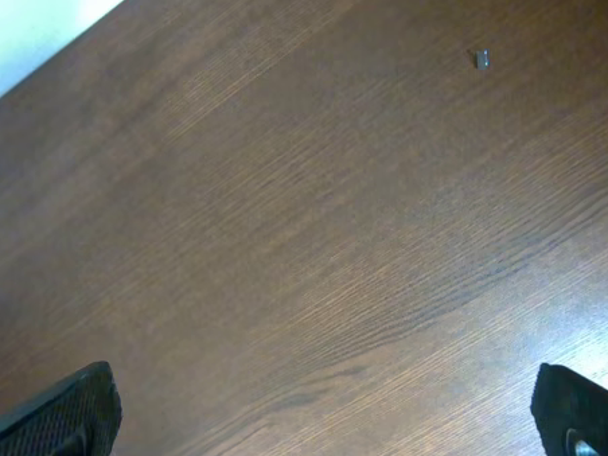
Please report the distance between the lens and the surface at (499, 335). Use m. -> I'd say 0.359 m.
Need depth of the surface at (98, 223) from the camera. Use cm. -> About 43.6 cm from the camera.
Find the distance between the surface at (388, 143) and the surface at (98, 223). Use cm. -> Estimated: 28.8 cm.
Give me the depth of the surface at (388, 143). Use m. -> Somewhere near 0.381 m.
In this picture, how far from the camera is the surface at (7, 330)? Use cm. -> Close to 45.5 cm.
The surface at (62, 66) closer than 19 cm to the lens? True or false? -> false
